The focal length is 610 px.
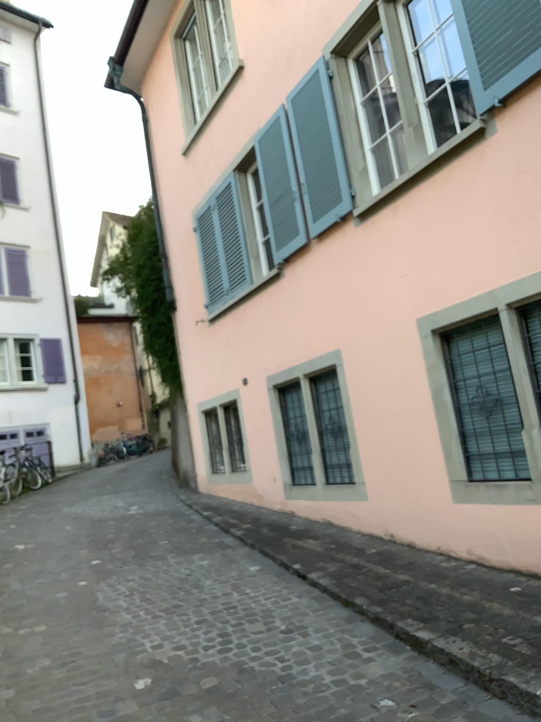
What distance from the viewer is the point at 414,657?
3.17 m

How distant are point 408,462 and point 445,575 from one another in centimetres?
107

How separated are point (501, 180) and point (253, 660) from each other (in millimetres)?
3250

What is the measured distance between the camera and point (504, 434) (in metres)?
4.12

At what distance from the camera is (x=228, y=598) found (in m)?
4.33

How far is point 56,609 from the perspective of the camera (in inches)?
173

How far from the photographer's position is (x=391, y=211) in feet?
16.0

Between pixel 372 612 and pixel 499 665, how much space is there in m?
0.99

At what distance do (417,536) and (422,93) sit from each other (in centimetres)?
342

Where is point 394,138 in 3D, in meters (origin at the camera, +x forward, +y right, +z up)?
(4.83, 0.98, 1.75)

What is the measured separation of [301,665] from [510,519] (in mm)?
1735

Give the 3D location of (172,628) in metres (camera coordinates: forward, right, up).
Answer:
(3.87, -0.63, -1.71)

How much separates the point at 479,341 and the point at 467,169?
119cm

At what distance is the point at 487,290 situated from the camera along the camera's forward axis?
13.3 ft

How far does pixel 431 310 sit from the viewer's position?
4.50 metres

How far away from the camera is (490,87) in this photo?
3857 millimetres

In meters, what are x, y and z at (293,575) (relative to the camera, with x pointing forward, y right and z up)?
(4.72, 0.17, -1.68)

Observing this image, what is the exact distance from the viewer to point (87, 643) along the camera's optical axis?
12.3ft
